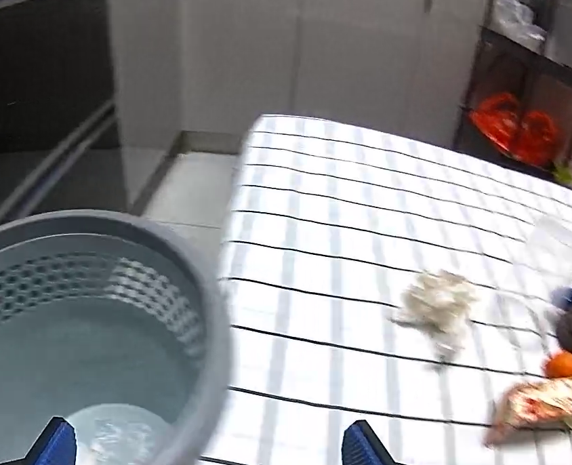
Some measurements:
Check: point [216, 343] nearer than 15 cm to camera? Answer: No.
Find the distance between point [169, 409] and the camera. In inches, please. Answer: Around 15.9 in.
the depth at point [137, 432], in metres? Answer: Roughly 0.399 m.
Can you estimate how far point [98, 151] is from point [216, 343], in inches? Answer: My estimate is 24.9 in.
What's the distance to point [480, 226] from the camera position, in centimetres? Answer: Somewhere near 43.4 cm.
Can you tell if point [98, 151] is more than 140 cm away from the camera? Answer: No.
